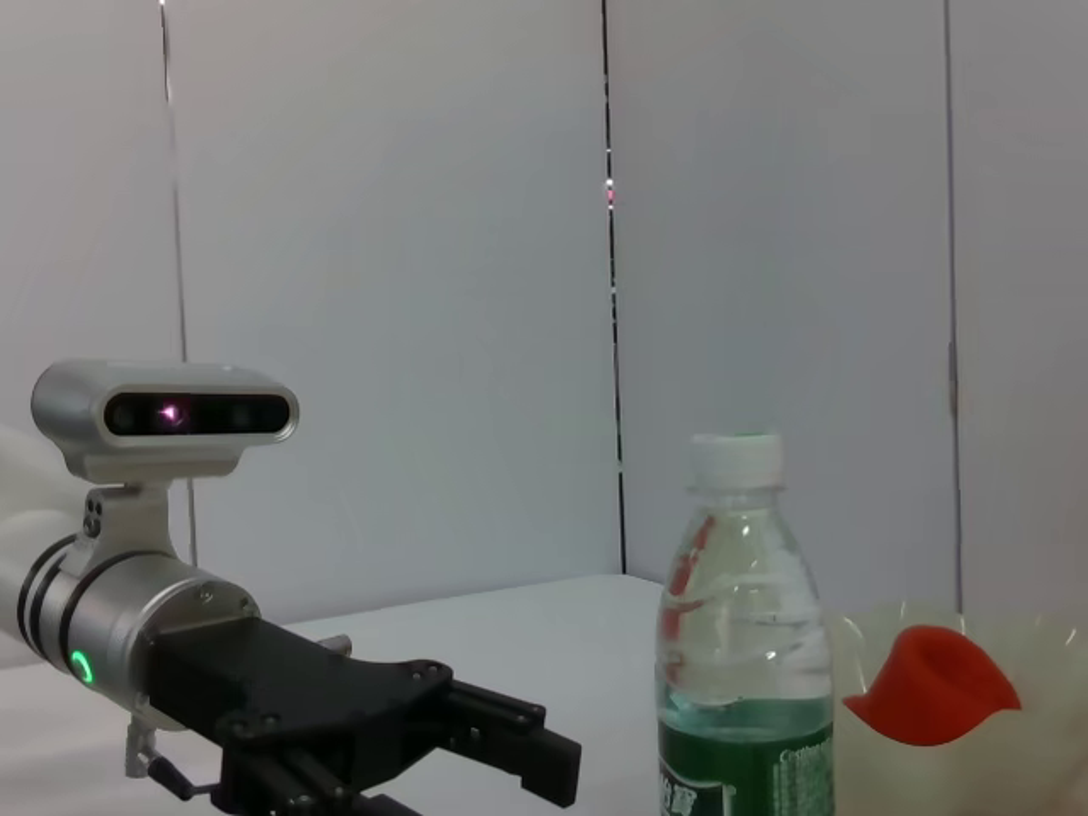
(1) Would you mind estimating how wide the white end cap seen at (726, 463) is?
Solution: 1.8 centimeters.
(2) If you measured the white end cap seen at (726, 463) with a tape, what would you get along its longest side?
Solution: 3.0 centimeters.
(3) Range to the bottle seen at (745, 706)?
Solution: 32.9 centimeters.
